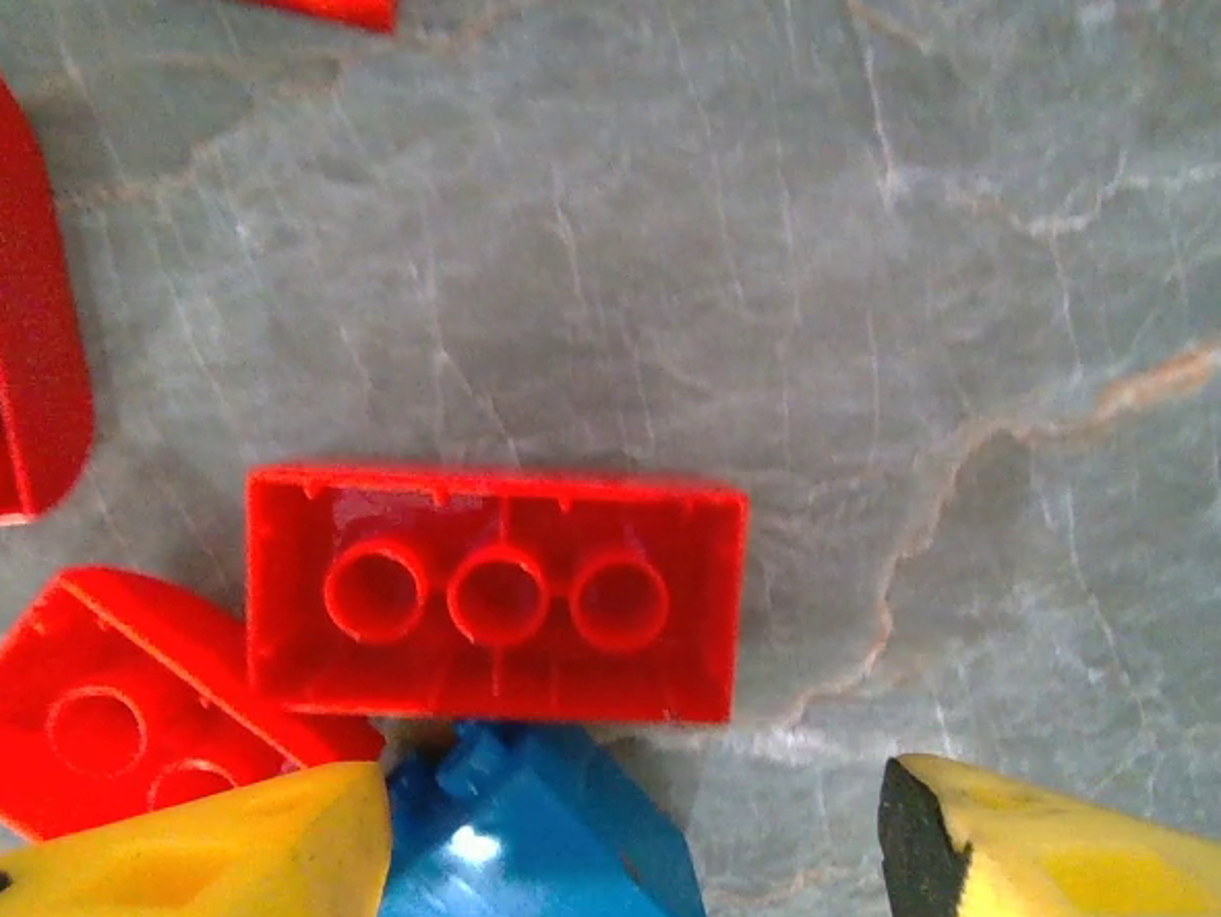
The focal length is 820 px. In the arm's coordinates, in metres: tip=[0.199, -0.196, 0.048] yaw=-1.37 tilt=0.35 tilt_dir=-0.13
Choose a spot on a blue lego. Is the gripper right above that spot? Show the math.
Blue lego: pixel (543, 878)
Where the gripper would land: (611, 749)
Gap right in the picture ≈ -0.010 m
Gap up in the picture ≈ -0.013 m
Picture right, in the arm's axes = (cos(yaw), sin(yaw)) = (cos(-1.37), sin(-1.37)) = (0.199, -0.980)
Picture up, in the arm's axes = (-sin(yaw), cos(yaw)) = (0.980, 0.199)
Move = gap right × picture right + gap up × picture up = -0.010 × (0.199, -0.980) + (-0.013) × (0.980, 0.199) = (-0.015, 0.007) m
Goal = tip + move = (0.199, -0.196) + (-0.015, 0.007) = (0.184, -0.189) m
Distance to move = √((-0.015)² + 0.007²) = 0.017 m
Lined up (within 0.02 m)? 0.017 < 0.02, so yes
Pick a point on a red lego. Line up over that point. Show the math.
Red lego: pixel (412, 590)
Where the gripper would land: (611, 749)
Gap right in the picture ≈ -0.027 m
Gap up in the picture ≈ 0.020 m
Picture right, in the arm's axes = (cos(yaw), sin(yaw)) = (cos(-1.37), sin(-1.37)) = (0.199, -0.980)
Picture up, in the arm's axes = (-sin(yaw), cos(yaw)) = (0.980, 0.199)
Move = gap right × picture right + gap up × picture up = -0.027 × (0.199, -0.980) + 0.020 × (0.980, 0.199) = (0.014, 0.030) m
Goal = tip + move = (0.199, -0.196) + (0.014, 0.030) = (0.213, -0.166) m
Distance to move = √(0.014² + 0.030²) = 0.033 m
Lined up before moving (within 0.02 m)? 0.033 ≥ 0.02, so no
